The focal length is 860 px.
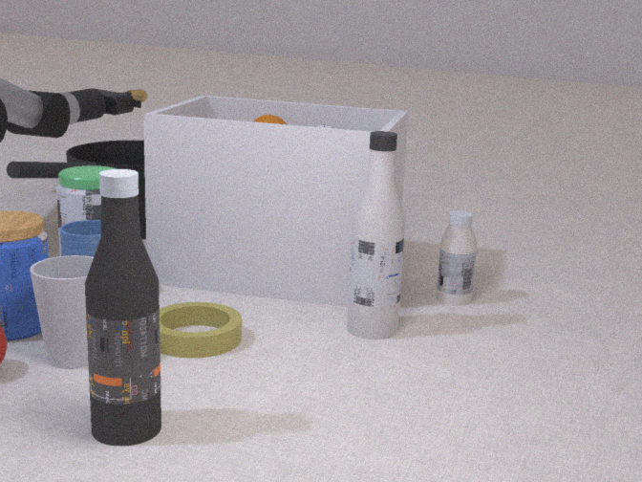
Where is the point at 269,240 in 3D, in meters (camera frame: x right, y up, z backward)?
(-0.063, 0.001, -1.066)

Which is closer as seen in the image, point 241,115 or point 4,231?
point 4,231

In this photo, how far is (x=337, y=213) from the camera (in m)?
1.04

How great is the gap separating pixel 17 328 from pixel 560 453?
57.3cm

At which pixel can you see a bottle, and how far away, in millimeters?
(376, 246), 940 millimeters

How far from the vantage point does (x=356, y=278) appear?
962 millimetres

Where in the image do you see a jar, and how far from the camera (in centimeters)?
[6,269], 90.8 centimeters

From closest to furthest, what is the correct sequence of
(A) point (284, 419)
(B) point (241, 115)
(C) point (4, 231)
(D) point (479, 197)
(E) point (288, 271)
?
(A) point (284, 419), (C) point (4, 231), (E) point (288, 271), (B) point (241, 115), (D) point (479, 197)

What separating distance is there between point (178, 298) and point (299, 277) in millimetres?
153

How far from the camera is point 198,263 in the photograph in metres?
1.10

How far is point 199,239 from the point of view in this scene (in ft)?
3.57

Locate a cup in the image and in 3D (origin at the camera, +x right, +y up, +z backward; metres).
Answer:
(62,308), at (-0.252, -0.066, -0.849)

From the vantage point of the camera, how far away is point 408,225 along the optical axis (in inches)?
56.62

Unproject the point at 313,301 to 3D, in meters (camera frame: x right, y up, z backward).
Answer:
(-0.009, -0.076, -1.075)

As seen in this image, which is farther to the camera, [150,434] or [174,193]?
[174,193]

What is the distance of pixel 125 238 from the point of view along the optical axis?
2.298ft

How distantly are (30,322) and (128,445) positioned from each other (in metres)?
0.26

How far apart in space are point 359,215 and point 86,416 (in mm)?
353

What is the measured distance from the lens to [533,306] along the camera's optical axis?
109.1 centimetres

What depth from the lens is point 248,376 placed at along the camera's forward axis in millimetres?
873
